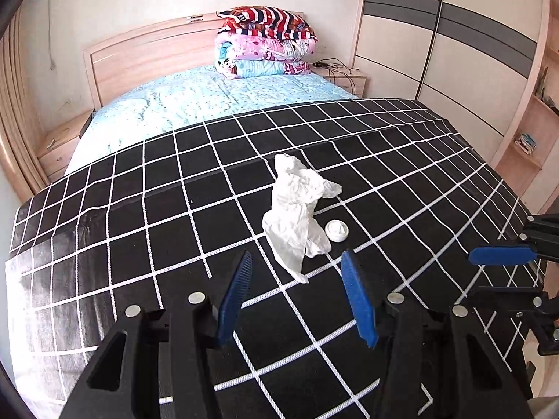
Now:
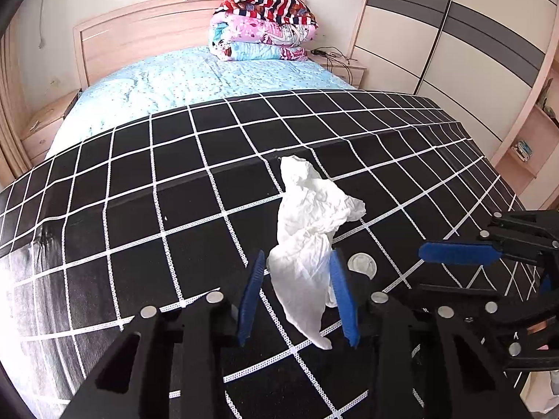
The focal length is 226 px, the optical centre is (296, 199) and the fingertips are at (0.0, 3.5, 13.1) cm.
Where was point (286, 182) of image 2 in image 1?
[278, 171]
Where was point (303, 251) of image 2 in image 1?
[287, 213]
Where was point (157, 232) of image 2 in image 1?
[185, 210]
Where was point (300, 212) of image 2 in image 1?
[288, 191]
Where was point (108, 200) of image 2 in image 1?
[145, 192]
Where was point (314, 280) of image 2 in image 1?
[295, 232]
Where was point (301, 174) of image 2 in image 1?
[289, 165]
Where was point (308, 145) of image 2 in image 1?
[299, 147]
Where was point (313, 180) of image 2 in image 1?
[299, 170]
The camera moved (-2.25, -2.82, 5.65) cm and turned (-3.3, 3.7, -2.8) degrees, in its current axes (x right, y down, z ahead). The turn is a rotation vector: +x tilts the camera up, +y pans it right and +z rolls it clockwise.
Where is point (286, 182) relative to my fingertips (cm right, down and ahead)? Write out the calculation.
Match in image 1: (278, 171)
Lens distortion: small
Without the rotation = (278, 171) rotated by (3.3, -3.7, 2.8) degrees = (265, 156)
Parallax in y = 156 − 182 = -26 px
Pixels from centre = 156 − 199 = -43 px
Depth = (focal length × move down − pixels from centre × move ahead) ÷ parallax = (226 × (-2.82) − (-43) × 5.65) ÷ (-26) = (-637.32 − (-242.95)) ÷ (-26) = -394.37 ÷ (-26) = 15.2 cm
Right of the camera = (x − centre x) × depth ÷ focal length = (286 − 296) × 15.2 ÷ 226 = -0.7 cm
Down from the camera = (y − centre y) × depth ÷ focal length = (182 − 199) × 15.2 ÷ 226 = -1.1 cm
Offset = (right, down, depth) − fingertips = (-0.7, -1.1, 15.2) − (0.0, 3.5, 13.1) = (-0.7, -4.6, 2.1) cm
Is that point where the fingertips would close? no
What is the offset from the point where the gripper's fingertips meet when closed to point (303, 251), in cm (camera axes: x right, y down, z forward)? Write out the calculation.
Match in image 1: (287, 213)
Lens distortion: small
Without the rotation = (287, 213) rotated by (3.3, -3.7, 2.8) degrees = (272, 199)
Parallax in y = 199 − 251 = -52 px
Pixels from centre = 199 − 199 = 0 px
Depth = (focal length × move down − pixels from centre × move ahead) ÷ parallax = (226 × (-2.82) − 0 × 5.65) ÷ (-52) = (-637.32 − 0) ÷ (-52) = -637.32 ÷ (-52) = 12.3 cm
Right of the camera = (x − centre x) × depth ÷ focal length = (303 − 296) × 12.3 ÷ 226 = 0.4 cm
Down from the camera = (y − centre y) × depth ÷ focal length = (251 − 199) × 12.3 ÷ 226 = 2.8 cm
Offset = (right, down, depth) − fingertips = (0.4, 2.8, 12.3) − (0.0, 3.5, 13.1) = (0.4, -0.7, -0.8) cm
Is that point where the fingertips would close? yes
